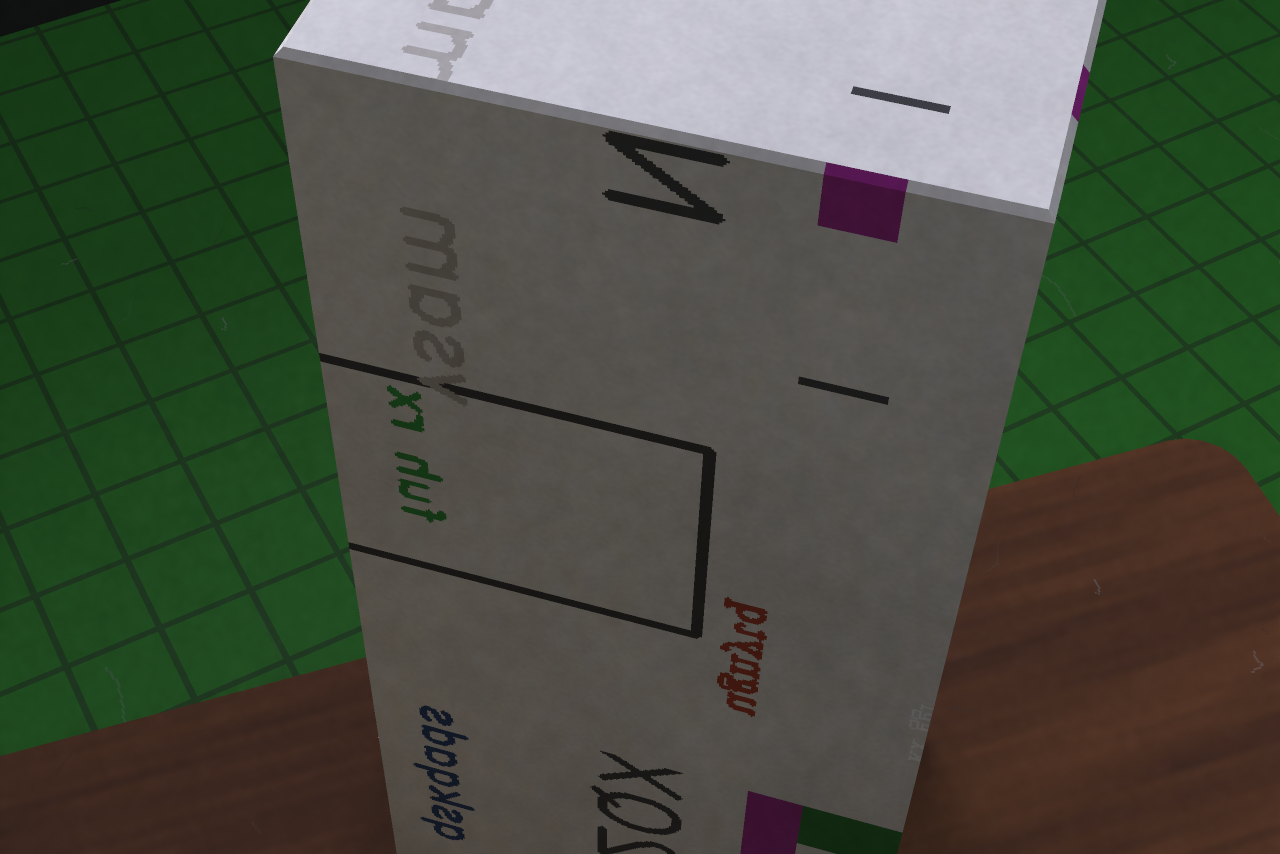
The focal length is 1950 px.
(1) Next, the distance between the surface at x=1146, y=479 and the surface at x=1011, y=424.
1: 0.032 m 2: 0.016 m
Solution: 1
(2) how far away is the surface at x=495, y=88 from the surface at x=716, y=143
1: 0.011 m 2: 0.022 m
Solution: 2
(3) Along the viewing direction, how far away is the surface at x=716, y=143?
1: 0.065 m 2: 0.127 m 3: 0.091 m 4: 0.179 m
Solution: 4
(4) Of the surface at x=495, y=88 and the surface at x=603, y=648, which is a longer way from the camera?
1: the surface at x=495, y=88 2: the surface at x=603, y=648
Solution: 2
(5) how far away is the surface at x=803, y=839 from the camera in this shot
1: 0.501 m 2: 0.142 m 3: 0.267 m 4: 0.075 m
Solution: 3
